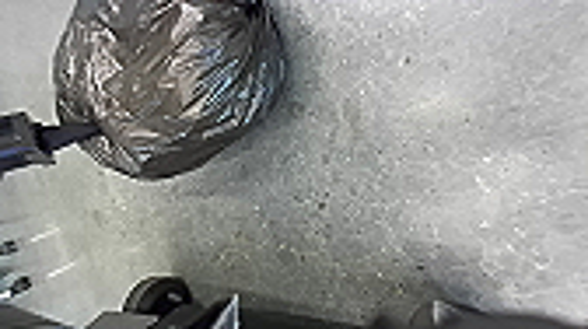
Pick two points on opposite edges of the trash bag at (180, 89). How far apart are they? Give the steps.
Real size ≈ 28.8 cm
Opposite edges: (57, 89), (278, 89)
Size in the image = 278 - 57 = 221 px
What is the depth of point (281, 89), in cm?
48.4
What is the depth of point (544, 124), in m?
0.325
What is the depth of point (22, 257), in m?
1.354
